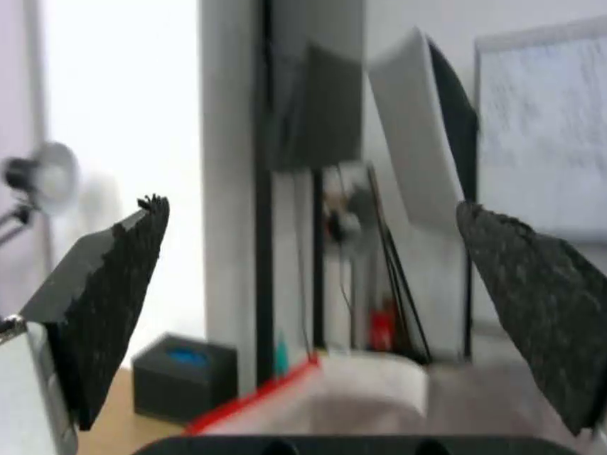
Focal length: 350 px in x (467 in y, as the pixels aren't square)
Q1. Tell me the distance between the camera and the black box. [cm]
A1. Roughly 69.4 centimeters from the viewpoint.

Q2. What is the real-world size of the black box at its longest, in cm?
A2. around 22.8 centimeters

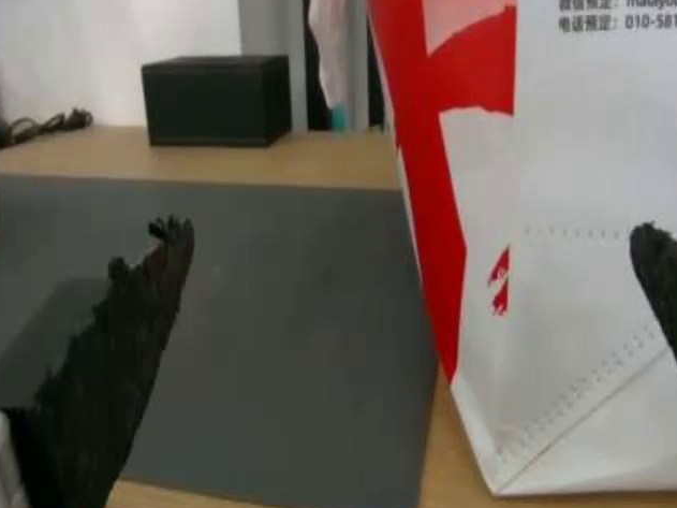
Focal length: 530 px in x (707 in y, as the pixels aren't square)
Q3. Tell me the distance between the camera and the takeout bag. [cm]
A3. Roughly 21.1 centimeters from the viewpoint.

